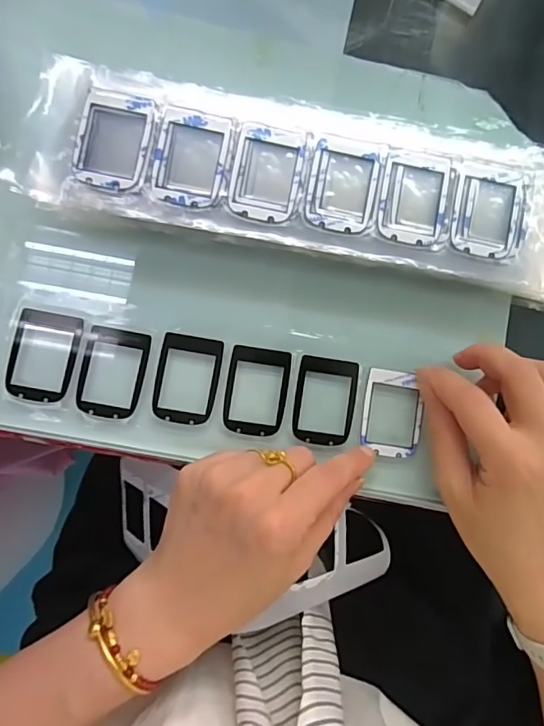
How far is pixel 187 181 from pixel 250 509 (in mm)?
169

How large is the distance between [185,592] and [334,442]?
11.1 cm

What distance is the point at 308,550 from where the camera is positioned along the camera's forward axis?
270 mm

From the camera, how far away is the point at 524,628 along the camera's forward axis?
27.5 cm

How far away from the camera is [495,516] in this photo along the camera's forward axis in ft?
0.844

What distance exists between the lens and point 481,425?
0.255 m

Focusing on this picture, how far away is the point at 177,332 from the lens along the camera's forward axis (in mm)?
307

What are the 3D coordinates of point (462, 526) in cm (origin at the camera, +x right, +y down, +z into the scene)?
(10.5, 8.9, 27.6)

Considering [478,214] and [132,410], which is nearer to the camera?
[478,214]

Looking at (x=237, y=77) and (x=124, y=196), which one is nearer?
(x=124, y=196)

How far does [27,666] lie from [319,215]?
280 mm

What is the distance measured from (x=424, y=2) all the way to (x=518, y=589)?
37.3cm

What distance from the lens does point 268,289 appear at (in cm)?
30.1

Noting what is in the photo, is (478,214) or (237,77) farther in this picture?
(237,77)

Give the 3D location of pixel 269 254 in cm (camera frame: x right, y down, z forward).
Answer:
(-0.1, -6.5, 29.7)

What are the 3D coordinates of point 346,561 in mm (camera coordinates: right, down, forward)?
(47, 120, 316)

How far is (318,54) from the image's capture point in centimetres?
32.0

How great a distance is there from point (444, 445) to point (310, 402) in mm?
81

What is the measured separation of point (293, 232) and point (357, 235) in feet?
0.113

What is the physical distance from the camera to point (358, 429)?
0.305m

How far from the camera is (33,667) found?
0.926ft
